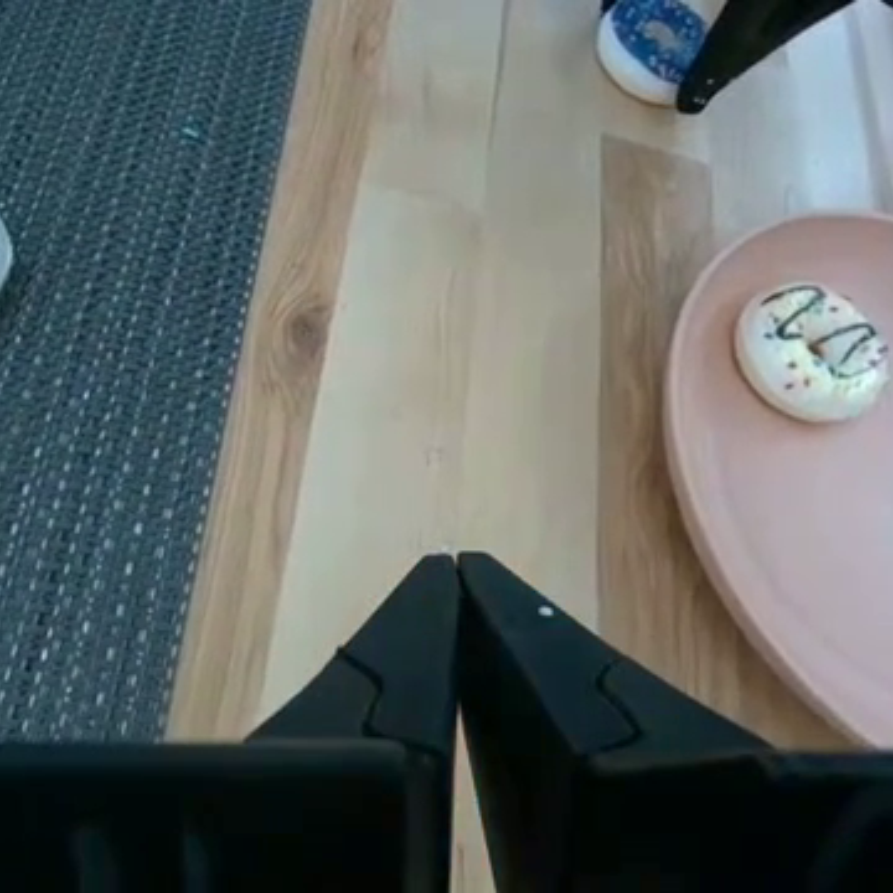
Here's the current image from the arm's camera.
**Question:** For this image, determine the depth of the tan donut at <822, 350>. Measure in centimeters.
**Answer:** 27.0 cm.

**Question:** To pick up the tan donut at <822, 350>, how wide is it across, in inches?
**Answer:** 2.0 in.

